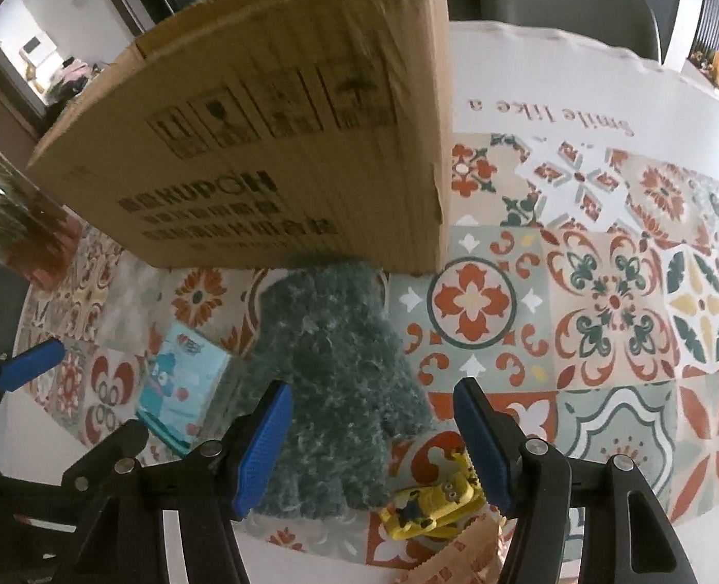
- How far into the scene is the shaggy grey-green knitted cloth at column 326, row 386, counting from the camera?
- 14.0 centimeters
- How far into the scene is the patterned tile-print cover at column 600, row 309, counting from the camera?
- 14.6 centimeters
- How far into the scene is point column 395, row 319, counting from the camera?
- 17.3 centimeters
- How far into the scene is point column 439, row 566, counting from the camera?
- 10.4 centimeters
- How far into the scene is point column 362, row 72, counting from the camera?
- 6.5 centimeters
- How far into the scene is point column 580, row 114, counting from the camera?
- 20.9 centimeters
